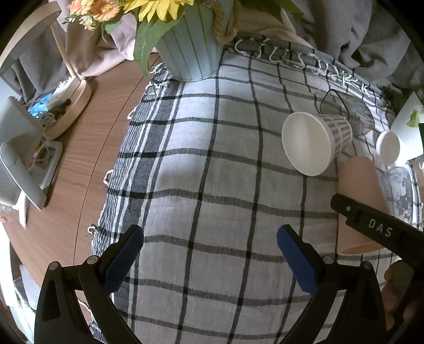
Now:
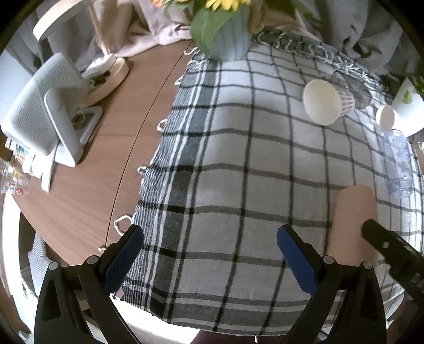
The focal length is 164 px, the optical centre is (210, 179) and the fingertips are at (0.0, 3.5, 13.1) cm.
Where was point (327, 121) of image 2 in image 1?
[312, 171]
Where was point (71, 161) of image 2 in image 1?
[37, 207]
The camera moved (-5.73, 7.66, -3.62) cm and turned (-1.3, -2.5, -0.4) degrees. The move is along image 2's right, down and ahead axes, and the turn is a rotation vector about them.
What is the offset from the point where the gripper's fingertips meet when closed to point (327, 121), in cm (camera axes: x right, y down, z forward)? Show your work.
Same point in image 1: (312, 171)
Lens distortion: too large to triangulate
Estimated depth ≈ 18.9 cm
Right of the camera ≈ 17.9 cm
Down from the camera ≈ -8.9 cm
From the fingertips = (right, down, depth) - fingertips = (17.9, -8.9, 18.9) - (0.0, 3.5, 13.1) = (17.9, -12.4, 5.8) cm
Would closing now pinch that exact spot? no
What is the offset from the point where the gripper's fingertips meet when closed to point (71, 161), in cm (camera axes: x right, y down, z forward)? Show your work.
Same point in image 1: (37, 207)
Lens distortion: too large to triangulate
Estimated depth ≈ 21.1 cm
Right of the camera ≈ -24.6 cm
Down from the camera ≈ -3.2 cm
From the fingertips = (right, down, depth) - fingertips = (-24.6, -3.2, 21.1) - (0.0, 3.5, 13.1) = (-24.6, -6.7, 8.0) cm
Would closing now pinch that exact spot? no
